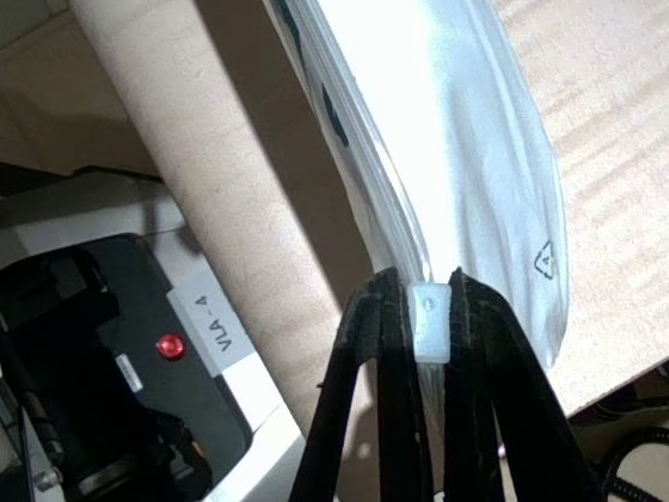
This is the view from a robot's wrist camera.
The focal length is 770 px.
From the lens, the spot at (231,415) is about 823 millimetres away.
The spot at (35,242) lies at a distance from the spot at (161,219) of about 138 millimetres.
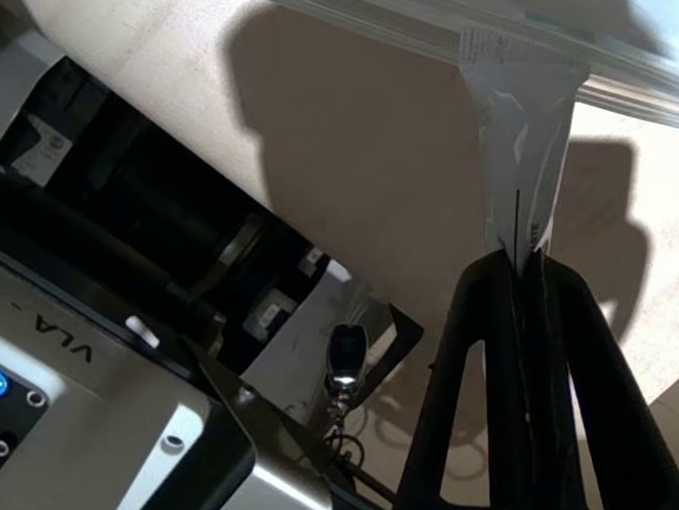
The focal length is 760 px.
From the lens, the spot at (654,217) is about 249 millimetres away.
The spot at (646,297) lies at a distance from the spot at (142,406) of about 249 millimetres.
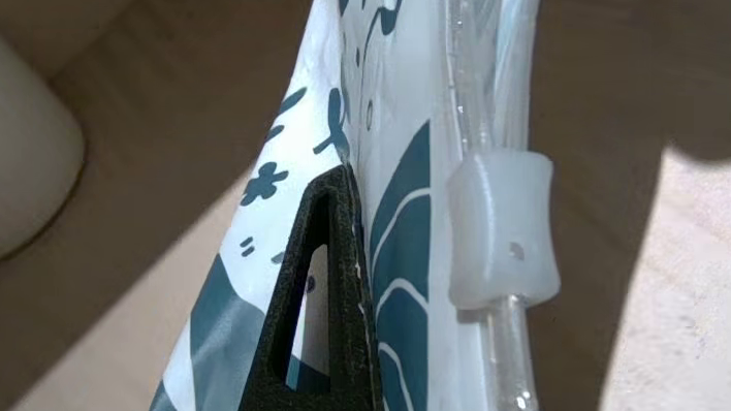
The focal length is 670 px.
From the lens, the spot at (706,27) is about 235 millimetres away.
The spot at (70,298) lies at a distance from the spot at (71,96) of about 121 millimetres.
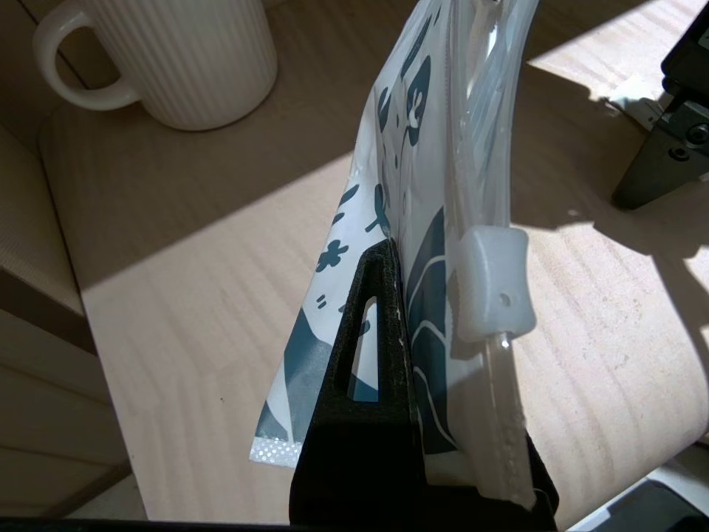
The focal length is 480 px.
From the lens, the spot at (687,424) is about 204 millimetres away.
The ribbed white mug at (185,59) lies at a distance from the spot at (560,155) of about 205 millimetres.
